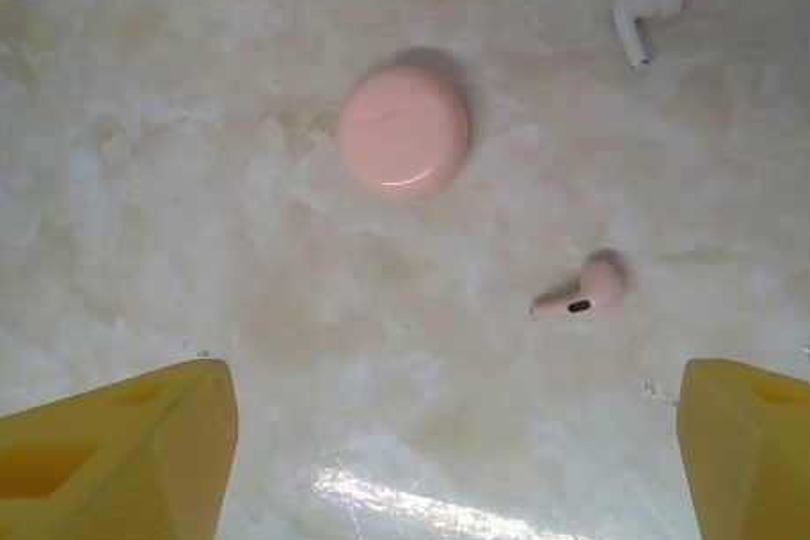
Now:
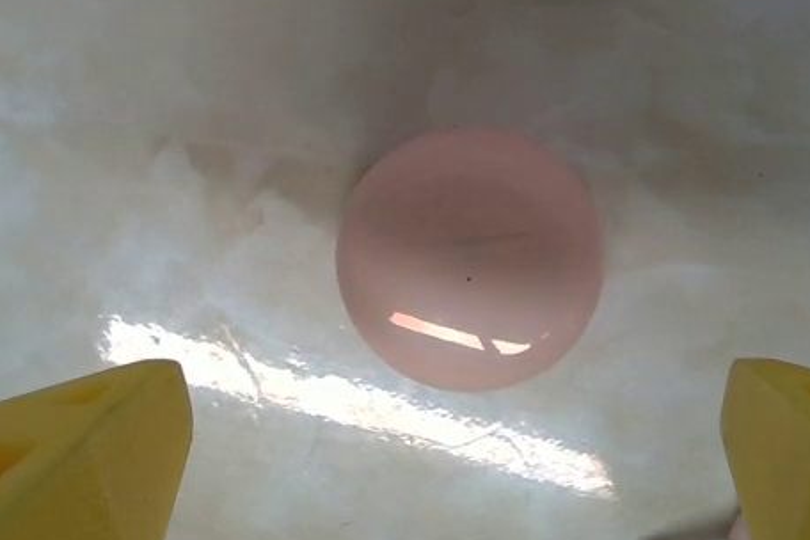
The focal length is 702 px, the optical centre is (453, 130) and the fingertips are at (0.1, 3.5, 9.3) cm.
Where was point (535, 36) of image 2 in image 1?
[428, 26]
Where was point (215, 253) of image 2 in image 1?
[293, 167]
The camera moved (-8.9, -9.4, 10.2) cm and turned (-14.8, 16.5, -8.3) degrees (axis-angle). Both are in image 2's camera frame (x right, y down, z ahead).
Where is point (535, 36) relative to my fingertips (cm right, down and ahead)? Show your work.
Match in image 1: (428, 26)
Lens distortion: small
With the camera's turn undone = (428, 26) rotated by (14.8, -16.5, 8.3) degrees = (239, -202)
Disparity in x = 239 - 535 = -296 px
Pixels from centre = 239 - 453 = -214 px
Depth = (focal length * move right - pixels from centre * move ahead) / disparity = (702 * (-8.9) - (-214) * 10.2) / (-296) = (-6247.8 - (-2182.8)) / (-296) = -4065 / (-296) = 13.7 cm
Right of the camera = (x - centre x) * depth / focal length = (535 - 453) * 13.7 / 702 = 1.6 cm
Down from the camera = (y - centre y) * depth / focal length = (36 - 130) * 13.7 / 702 = -1.8 cm
From the fingertips = (right, down, depth) - fingertips = (1.6, -1.8, 13.7) - (0.1, 3.5, 9.3) = (1.5, -5.3, 4.4) cm
Between the fingers? no
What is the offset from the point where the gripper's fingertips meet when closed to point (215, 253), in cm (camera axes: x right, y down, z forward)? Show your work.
Match in image 1: (293, 167)
Lens distortion: small
With the camera's turn undone = (293, 167) rotated by (14.8, -16.5, 8.3) degrees = (60, -68)
Disparity in y = -68 - 253 = -321 px
Pixels from centre = -68 - 130 = -198 px
Depth = (focal length * move down - pixels from centre * move ahead) / disparity = (702 * (-9.4) - (-198) * 10.2) / (-321) = (-6598.8 - (-2019.6)) / (-321) = -4579.2 / (-321) = 14.3 cm
Right of the camera = (x - centre x) * depth / focal length = (215 - 453) * 14.3 / 702 = -4.8 cm
Down from the camera = (y - centre y) * depth / focal length = (253 - 130) * 14.3 / 702 = 2.5 cm
From the fingertips = (right, down, depth) - fingertips = (-4.8, 2.5, 14.3) - (0.1, 3.5, 9.3) = (-4.9, -1.0, 5.0) cm
Between the fingers? no
